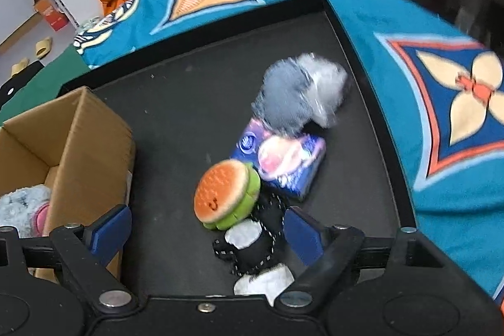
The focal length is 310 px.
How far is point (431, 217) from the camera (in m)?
0.19
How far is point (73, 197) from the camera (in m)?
0.22
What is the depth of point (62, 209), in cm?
20.8
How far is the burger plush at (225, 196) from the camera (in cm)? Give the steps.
Actual size ≈ 5.6 cm
Opposite edges: (215, 228), (238, 160)
Size in pixels = √((238 - 215)² + (228 - 160)²) = 72 px
Depth = focal length · actual size / size in pixels = 310 · 5.6 / 72 = 24.1 cm
